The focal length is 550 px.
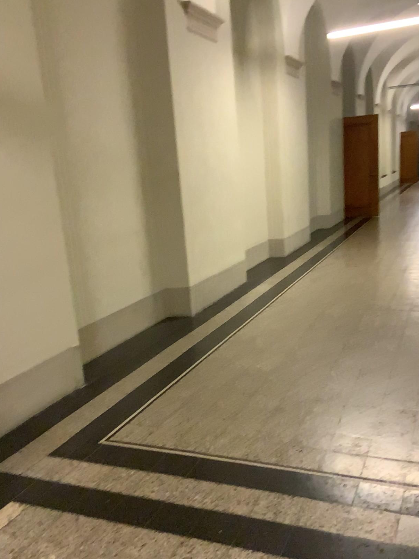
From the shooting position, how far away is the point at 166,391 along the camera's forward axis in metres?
3.76

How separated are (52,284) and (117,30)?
248 centimetres

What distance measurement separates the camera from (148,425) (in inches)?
129

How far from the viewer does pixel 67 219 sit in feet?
14.2

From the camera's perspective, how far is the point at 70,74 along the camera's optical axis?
4.32 m

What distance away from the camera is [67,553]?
7.25 feet

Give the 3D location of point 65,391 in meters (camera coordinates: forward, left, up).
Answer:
(3.88, 1.01, -0.79)

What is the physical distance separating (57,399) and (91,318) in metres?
0.97

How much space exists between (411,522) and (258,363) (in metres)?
2.05

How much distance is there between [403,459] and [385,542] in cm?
66

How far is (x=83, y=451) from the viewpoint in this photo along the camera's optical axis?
3021mm

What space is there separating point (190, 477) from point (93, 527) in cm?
53

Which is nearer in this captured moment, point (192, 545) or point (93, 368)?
point (192, 545)

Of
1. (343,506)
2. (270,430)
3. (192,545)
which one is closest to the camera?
(192,545)

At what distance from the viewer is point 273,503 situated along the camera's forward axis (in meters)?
2.42

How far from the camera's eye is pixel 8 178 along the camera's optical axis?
336cm

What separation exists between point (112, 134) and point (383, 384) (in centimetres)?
305

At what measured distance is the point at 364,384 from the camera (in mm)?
3646

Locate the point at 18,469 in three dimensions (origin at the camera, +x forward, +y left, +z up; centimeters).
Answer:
(289, 100, -99)

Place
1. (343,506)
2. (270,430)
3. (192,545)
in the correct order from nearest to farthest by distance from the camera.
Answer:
(192,545) < (343,506) < (270,430)

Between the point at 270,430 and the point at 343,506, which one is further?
the point at 270,430

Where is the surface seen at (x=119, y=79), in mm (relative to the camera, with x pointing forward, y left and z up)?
(4954, 786, 1758)

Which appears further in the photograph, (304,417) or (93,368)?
(93,368)
